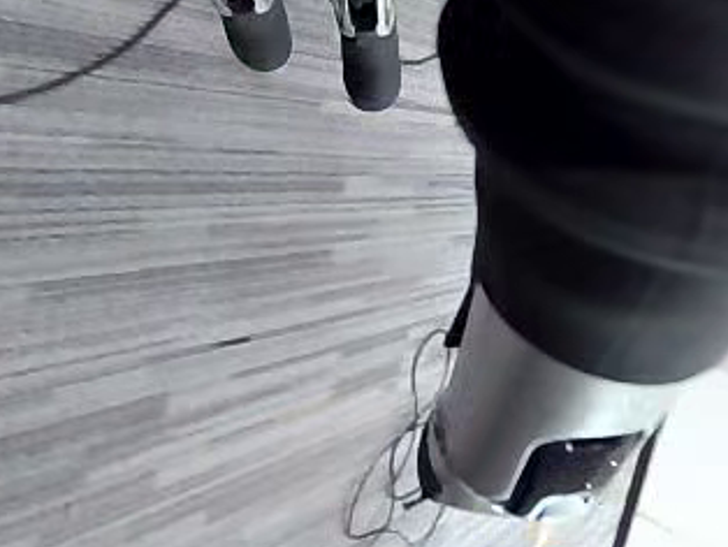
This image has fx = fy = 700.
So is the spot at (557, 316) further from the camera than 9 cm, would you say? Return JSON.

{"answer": false}

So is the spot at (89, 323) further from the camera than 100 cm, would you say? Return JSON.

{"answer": false}

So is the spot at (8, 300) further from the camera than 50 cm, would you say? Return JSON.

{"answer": true}

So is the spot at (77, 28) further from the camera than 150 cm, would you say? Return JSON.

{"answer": false}

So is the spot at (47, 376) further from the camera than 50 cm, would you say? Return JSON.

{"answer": true}

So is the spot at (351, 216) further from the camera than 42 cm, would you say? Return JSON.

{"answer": true}

